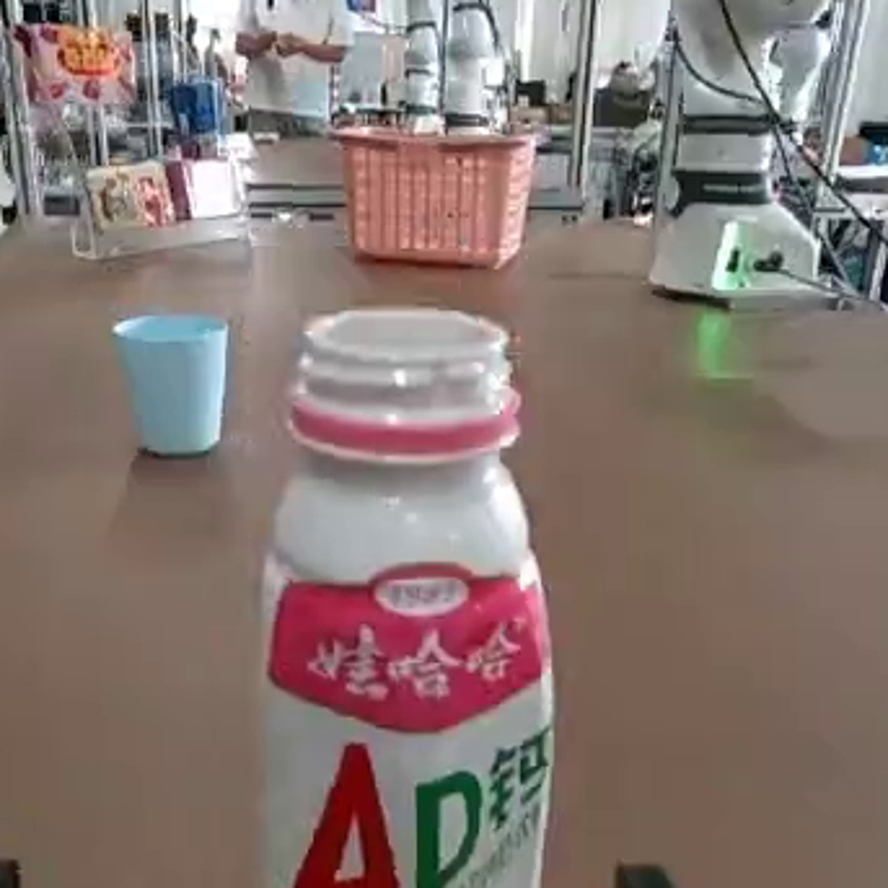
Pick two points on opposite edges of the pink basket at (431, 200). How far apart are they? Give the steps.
Actual span ≈ 25.3 cm
Edges: (347, 194), (526, 202)
Span in the image = √((526 - 347)² + (202 - 194)²) = 179 px
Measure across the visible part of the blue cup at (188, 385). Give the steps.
Actual span ≈ 6.1 cm
Edges: (130, 385), (223, 385)
Span in the image = 223 - 130 = 93 px
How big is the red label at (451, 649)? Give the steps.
Actual span ≈ 5.0 cm
Edges: (273, 649), (547, 649)
Span in the image = 547 - 273 = 274 px
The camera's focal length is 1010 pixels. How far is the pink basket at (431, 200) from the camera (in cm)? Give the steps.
Depth = focal length × actual span / span in the image = 1010 × 25.3 / 179 = 142.8 cm
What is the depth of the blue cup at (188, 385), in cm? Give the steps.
Depth = focal length × actual span / span in the image = 1010 × 6.1 / 93 = 66.2 cm
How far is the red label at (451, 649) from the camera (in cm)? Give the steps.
Depth = focal length × actual span / span in the image = 1010 × 5.0 / 274 = 18.4 cm
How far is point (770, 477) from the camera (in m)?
0.674
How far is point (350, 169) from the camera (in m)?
1.415
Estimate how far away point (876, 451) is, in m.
0.722
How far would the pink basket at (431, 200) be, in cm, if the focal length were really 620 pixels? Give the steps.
Depth = focal length × actual span / span in the image = 620 × 25.3 / 179 = 87.6 cm
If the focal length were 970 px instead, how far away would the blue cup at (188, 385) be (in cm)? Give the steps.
Depth = focal length × actual span / span in the image = 970 × 6.1 / 93 = 63.6 cm
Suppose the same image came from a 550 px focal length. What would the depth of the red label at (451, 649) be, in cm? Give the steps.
Depth = focal length × actual span / span in the image = 550 × 5.0 / 274 = 10.0 cm
